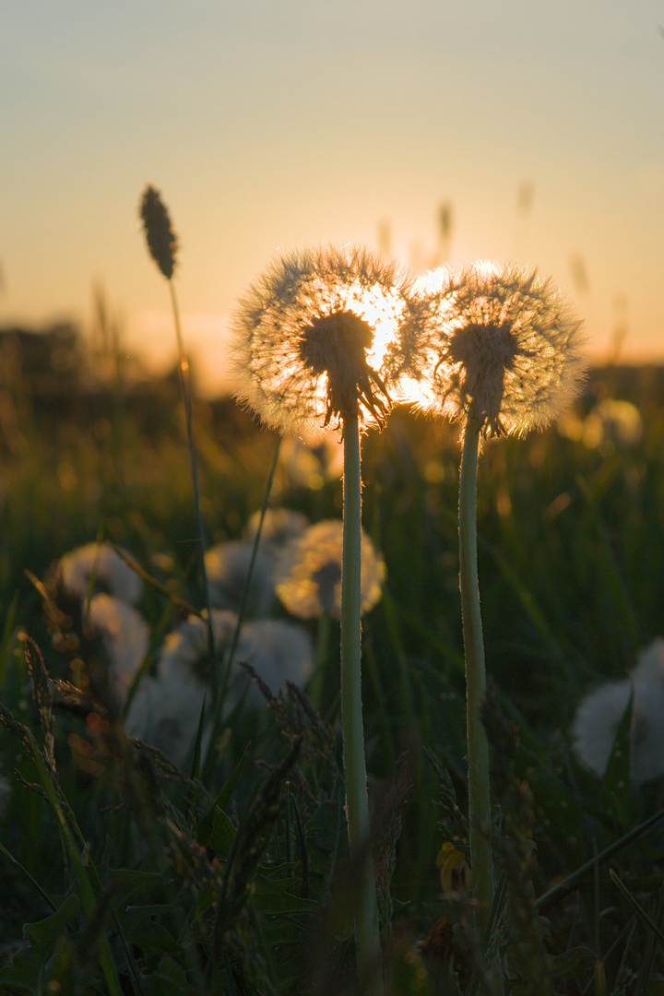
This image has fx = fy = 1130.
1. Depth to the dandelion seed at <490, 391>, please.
0.304 meters.
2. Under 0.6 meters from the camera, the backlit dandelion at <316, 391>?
Yes.
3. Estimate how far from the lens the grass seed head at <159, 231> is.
0.366 meters.
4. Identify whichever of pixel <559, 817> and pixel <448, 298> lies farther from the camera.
Pixel <559, 817>.
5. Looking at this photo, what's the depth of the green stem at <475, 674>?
0.297 meters.
